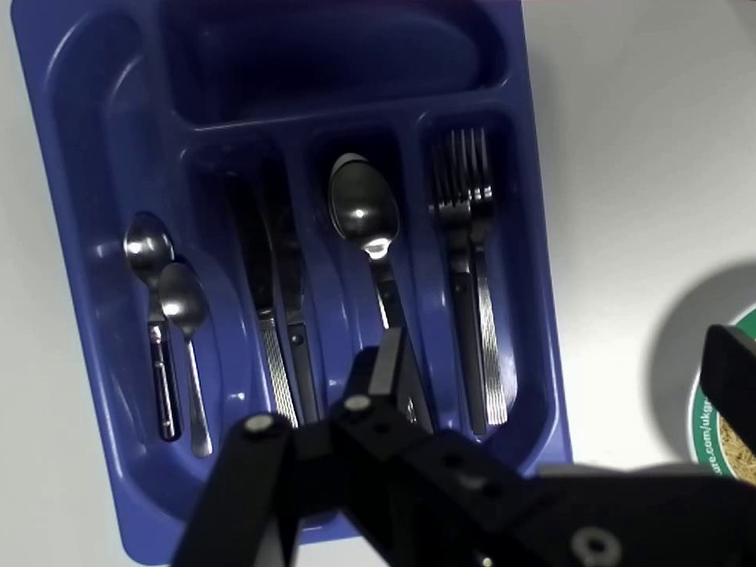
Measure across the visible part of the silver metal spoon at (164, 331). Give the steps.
Physical size ≈ 12.8 cm
Edges: (141, 212), (178, 403)
Size in pixels = √((178 - 141)² + (403 - 212)²) = 195 px
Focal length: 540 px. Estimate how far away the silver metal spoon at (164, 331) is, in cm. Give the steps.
Distance from the camera = focal length · physical size / size in pixels = 540 · 12.8 / 195 = 35.4 cm
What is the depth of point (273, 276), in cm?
35.7
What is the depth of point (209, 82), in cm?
35.1
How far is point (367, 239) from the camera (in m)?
0.348
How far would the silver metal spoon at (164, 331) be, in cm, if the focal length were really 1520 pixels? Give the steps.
Distance from the camera = focal length · physical size / size in pixels = 1520 · 12.8 / 195 = 99.8 cm
